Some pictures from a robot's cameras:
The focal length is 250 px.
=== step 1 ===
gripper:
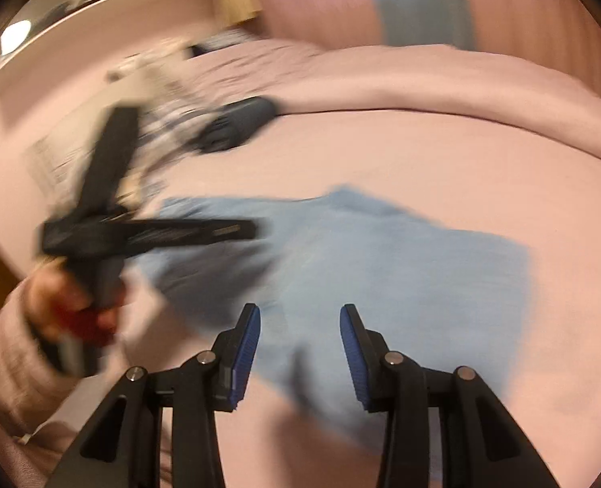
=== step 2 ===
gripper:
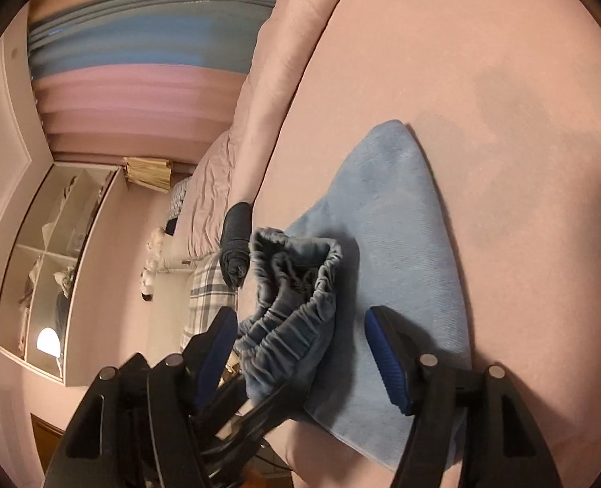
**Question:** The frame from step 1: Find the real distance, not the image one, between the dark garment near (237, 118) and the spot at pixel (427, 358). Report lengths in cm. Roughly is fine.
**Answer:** about 60 cm

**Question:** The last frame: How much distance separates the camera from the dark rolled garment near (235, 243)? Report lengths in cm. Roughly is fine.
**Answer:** about 70 cm

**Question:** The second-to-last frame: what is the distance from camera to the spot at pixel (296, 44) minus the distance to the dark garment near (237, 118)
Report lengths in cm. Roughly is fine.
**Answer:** about 44 cm

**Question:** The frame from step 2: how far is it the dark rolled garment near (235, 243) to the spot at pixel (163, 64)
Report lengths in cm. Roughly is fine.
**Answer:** about 117 cm

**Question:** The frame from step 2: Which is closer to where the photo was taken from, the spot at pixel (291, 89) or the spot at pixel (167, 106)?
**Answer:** the spot at pixel (291, 89)

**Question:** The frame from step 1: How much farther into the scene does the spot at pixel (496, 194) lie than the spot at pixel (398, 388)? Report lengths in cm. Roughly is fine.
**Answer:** about 17 cm

